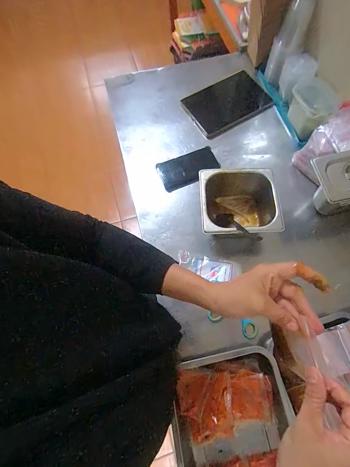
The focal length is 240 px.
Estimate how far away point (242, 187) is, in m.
0.520
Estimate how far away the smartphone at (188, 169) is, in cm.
65.7
